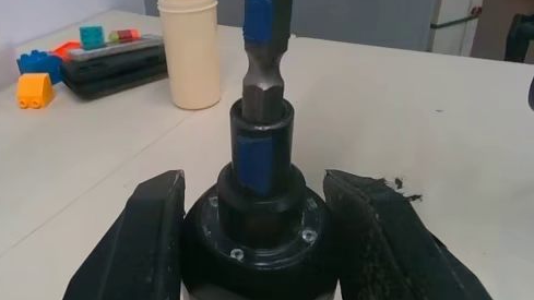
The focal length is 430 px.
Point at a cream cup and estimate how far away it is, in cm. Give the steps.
Location: (189, 47)
Edges: (165, 50), (219, 47)
Apparent size = √((219 − 165)² + (50 − 47)²) = 54 px
Actual size ≈ 5.5 cm
Distance = focal length × actual size / apparent size = 430 × 5.5 / 54 = 43.8 cm
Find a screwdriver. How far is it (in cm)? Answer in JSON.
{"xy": [258, 259], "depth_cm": 7.5}
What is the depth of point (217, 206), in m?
0.085
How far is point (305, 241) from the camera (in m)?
0.078
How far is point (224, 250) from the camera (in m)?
0.077
